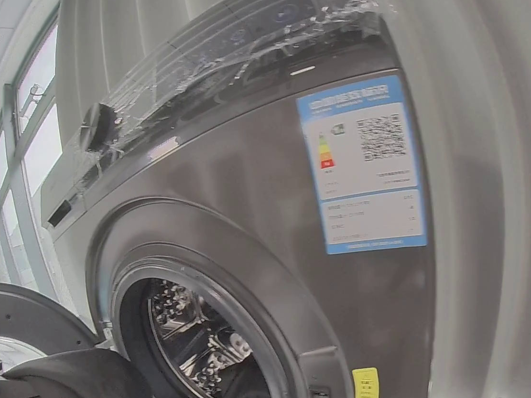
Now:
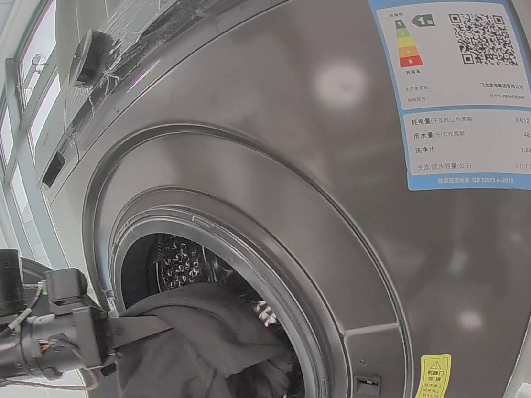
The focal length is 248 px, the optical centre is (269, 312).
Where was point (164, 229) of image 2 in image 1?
[158, 274]
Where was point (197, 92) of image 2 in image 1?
[183, 174]
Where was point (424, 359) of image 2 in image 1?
[355, 372]
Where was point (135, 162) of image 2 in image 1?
[134, 219]
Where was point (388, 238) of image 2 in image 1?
[319, 285]
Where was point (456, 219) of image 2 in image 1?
[364, 270]
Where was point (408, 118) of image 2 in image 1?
[325, 205]
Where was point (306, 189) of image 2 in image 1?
[261, 251]
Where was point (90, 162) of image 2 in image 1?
[94, 213]
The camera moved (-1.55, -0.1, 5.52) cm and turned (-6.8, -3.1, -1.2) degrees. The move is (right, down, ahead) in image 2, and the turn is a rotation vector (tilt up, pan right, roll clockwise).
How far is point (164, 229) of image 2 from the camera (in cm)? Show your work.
Match in image 1: (158, 274)
Lens distortion: too large to triangulate
Depth by eye ≈ 20.3 cm
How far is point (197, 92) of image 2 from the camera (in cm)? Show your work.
Match in image 1: (183, 174)
Lens distortion: too large to triangulate
Depth by eye ≈ 12.1 cm
